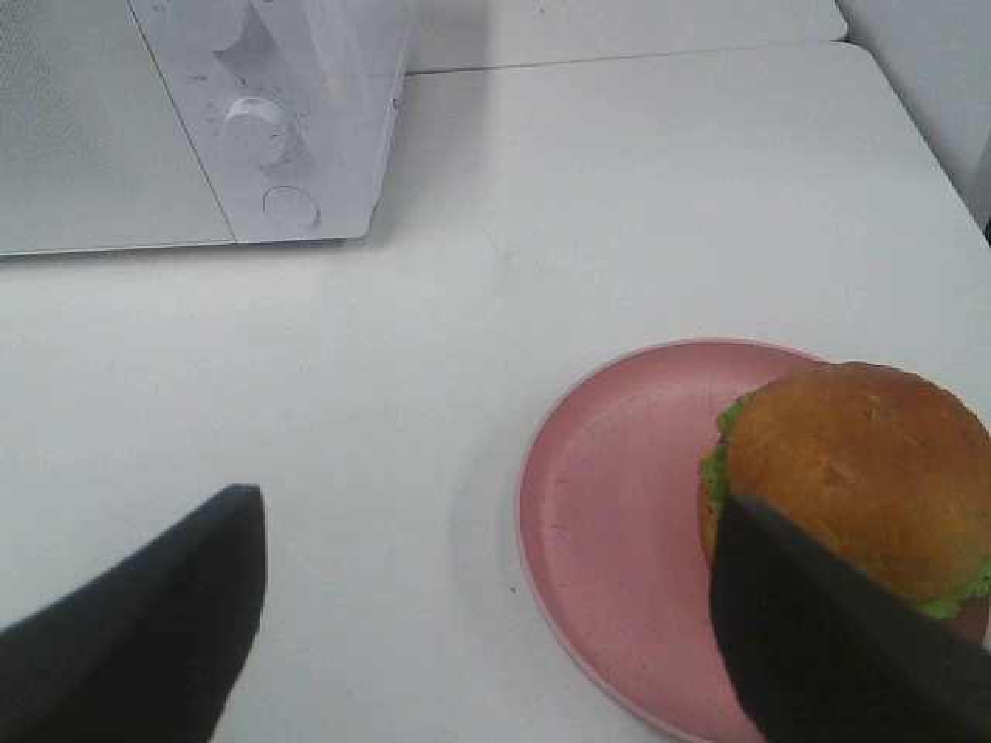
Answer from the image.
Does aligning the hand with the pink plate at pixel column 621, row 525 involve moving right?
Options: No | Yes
Yes
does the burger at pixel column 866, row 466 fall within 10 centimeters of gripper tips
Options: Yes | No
No
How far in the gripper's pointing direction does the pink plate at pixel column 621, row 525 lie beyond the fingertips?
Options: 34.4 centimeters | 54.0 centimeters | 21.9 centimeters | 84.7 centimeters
21.9 centimeters
